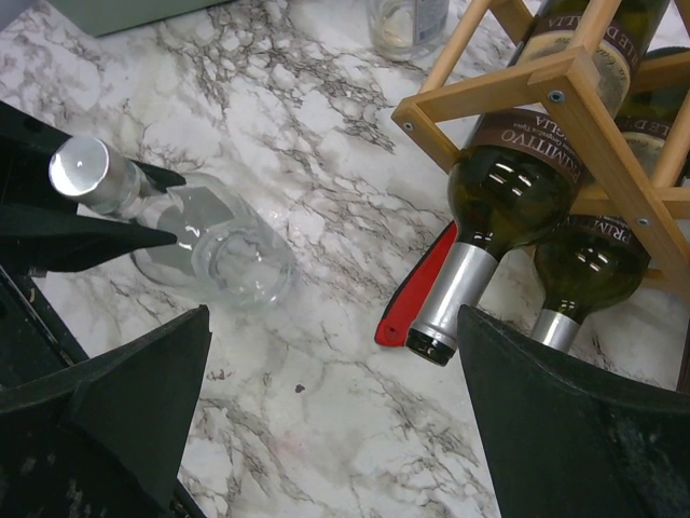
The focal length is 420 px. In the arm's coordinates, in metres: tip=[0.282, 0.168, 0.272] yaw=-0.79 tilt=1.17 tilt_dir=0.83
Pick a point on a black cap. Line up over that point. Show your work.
Black cap: at (425, 345)
Where the gripper would land: (380, 364)
Error right in the image ≈ 0.035 m
Error up in the image ≈ -0.001 m
Image right, in the arm's axes = (cos(yaw), sin(yaw)) = (cos(-0.79), sin(-0.79)) = (0.704, -0.710)
Image up, in the arm's axes = (-sin(yaw), cos(yaw)) = (0.710, 0.704)
Move = error right * image right + error up * image up = 0.035 * (0.704, -0.710) + (-0.001) * (0.710, 0.704) = (0.024, -0.026) m
New position = tip + move = (0.282, 0.168) + (0.024, -0.026) = (0.306, 0.142) m
Length of the move = sqrt(0.024^2 + (-0.026)^2) = 0.035 m
Lined up already (within 0.02 m)? 0.035 >= 0.02, so no
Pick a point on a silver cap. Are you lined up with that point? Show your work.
Silver cap: at (87, 172)
Where the gripper would land: (380, 364)
Error right in the image ≈ -0.121 m
Error up in the image ≈ 0.077 m
Image right, in the arm's axes = (cos(yaw), sin(yaw)) = (cos(-0.79), sin(-0.79)) = (0.704, -0.710)
Image up, in the arm's axes = (-sin(yaw), cos(yaw)) = (0.710, 0.704)
Move = error right * image right + error up * image up = -0.121 * (0.704, -0.710) + 0.077 * (0.710, 0.704) = (-0.031, 0.140) m
New position = tip + move = (0.282, 0.168) + (-0.031, 0.140) = (0.251, 0.308) m
Length of the move = sqrt((-0.031)^2 + 0.140^2) = 0.143 m
Lined up (within 0.02 m)? 0.143 >= 0.02, so no
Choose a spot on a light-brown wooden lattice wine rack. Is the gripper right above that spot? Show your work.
Light-brown wooden lattice wine rack: at (650, 204)
Where the gripper would land: (380, 364)
Error right in the image ≈ 0.158 m
Error up in the image ≈ 0.067 m
Image right, in the arm's axes = (cos(yaw), sin(yaw)) = (cos(-0.79), sin(-0.79)) = (0.704, -0.710)
Image up, in the arm's axes = (-sin(yaw), cos(yaw)) = (0.710, 0.704)
Move = error right * image right + error up * image up = 0.158 * (0.704, -0.710) + 0.067 * (0.710, 0.704) = (0.159, -0.065) m
New position = tip + move = (0.282, 0.168) + (0.159, -0.065) = (0.441, 0.103) m
Length of the move = sqrt(0.159^2 + (-0.065)^2) = 0.172 m
Lined up (within 0.02 m)? 0.172 >= 0.02, so no
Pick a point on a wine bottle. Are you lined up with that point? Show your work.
Wine bottle: at (515, 177)
Where the gripper would land: (380, 364)
Error right in the image ≈ 0.090 m
Error up in the image ≈ 0.085 m
Image right, in the arm's axes = (cos(yaw), sin(yaw)) = (cos(-0.79), sin(-0.79)) = (0.704, -0.710)
Image up, in the arm's axes = (-sin(yaw), cos(yaw)) = (0.710, 0.704)
Move = error right * image right + error up * image up = 0.090 * (0.704, -0.710) + 0.085 * (0.710, 0.704) = (0.124, -0.004) m
New position = tip + move = (0.282, 0.168) + (0.124, -0.004) = (0.406, 0.164) m
Length of the move = sqrt(0.124^2 + (-0.004)^2) = 0.124 m
Lined up (within 0.02 m)? 0.124 >= 0.02, so no
